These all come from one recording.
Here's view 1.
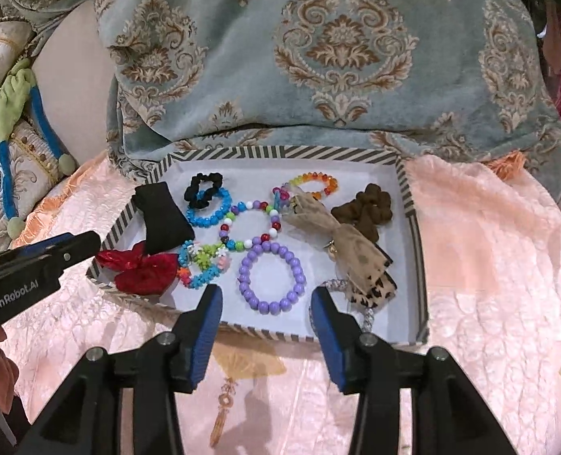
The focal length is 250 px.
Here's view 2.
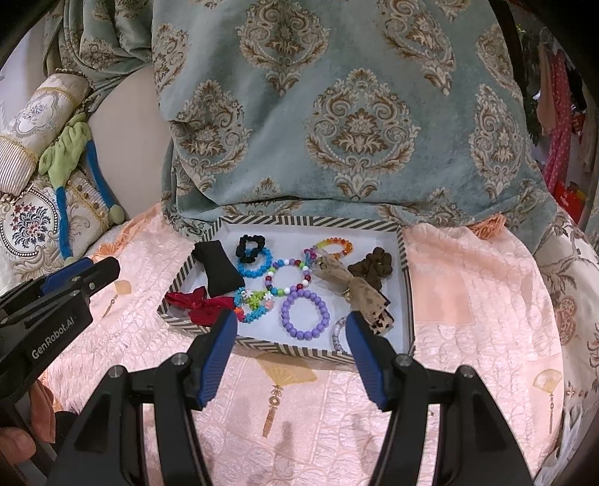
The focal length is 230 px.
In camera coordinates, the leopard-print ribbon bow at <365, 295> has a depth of 25.1 cm.
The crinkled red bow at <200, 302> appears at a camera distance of 29.8 cm.
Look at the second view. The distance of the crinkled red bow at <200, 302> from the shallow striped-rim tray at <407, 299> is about 27.2 cm.
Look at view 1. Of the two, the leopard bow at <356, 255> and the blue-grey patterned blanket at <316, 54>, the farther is the blue-grey patterned blanket.
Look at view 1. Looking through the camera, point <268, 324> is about 19.4 cm away.
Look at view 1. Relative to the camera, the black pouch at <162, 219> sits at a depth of 25.3 cm.
